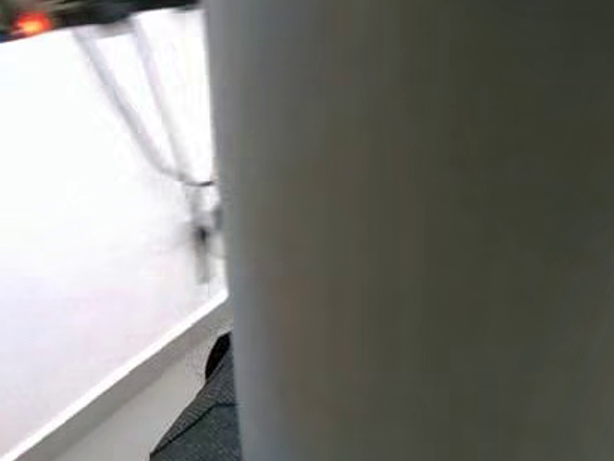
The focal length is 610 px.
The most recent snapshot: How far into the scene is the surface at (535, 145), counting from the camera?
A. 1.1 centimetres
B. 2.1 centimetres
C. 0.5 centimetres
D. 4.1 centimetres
D

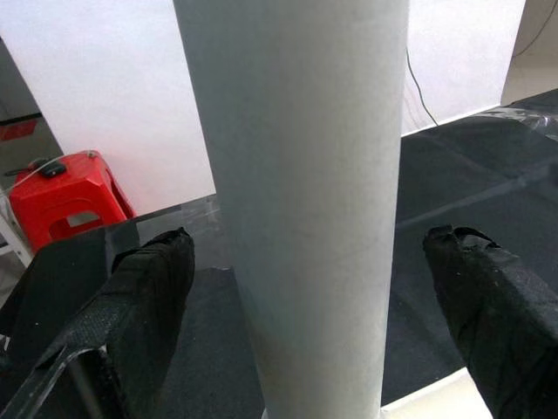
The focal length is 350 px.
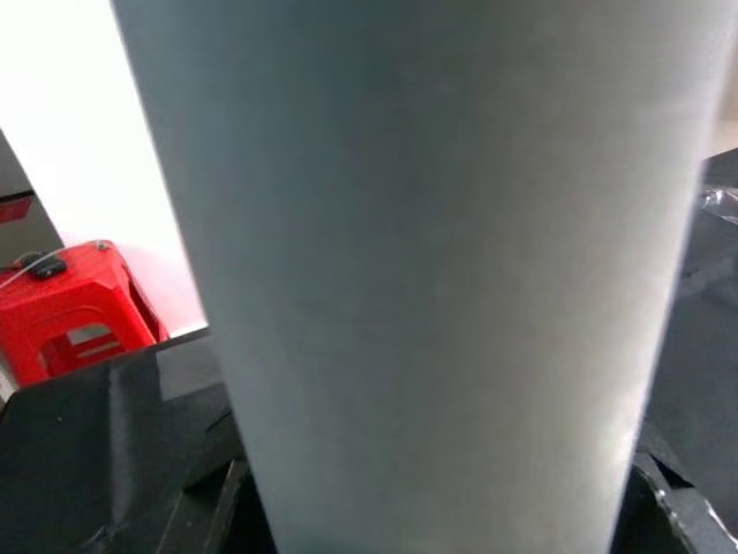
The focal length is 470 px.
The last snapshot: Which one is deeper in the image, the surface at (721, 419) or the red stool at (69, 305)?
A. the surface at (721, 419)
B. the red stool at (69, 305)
B

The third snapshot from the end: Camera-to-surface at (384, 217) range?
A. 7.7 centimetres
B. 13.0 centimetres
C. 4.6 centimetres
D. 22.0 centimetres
C

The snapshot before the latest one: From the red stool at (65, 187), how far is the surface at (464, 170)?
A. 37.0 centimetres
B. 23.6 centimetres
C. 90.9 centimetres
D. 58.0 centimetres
C

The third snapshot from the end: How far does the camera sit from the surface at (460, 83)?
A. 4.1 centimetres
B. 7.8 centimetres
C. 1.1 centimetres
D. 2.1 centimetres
A

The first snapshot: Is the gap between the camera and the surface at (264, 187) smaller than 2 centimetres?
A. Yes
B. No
B

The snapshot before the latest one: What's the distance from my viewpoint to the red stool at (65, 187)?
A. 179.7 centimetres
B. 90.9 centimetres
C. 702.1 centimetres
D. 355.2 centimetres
B

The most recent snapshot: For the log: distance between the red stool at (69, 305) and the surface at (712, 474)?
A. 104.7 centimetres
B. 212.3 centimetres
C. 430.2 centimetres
A

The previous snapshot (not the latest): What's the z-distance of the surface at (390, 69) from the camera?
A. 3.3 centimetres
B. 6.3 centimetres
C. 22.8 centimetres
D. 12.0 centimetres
B

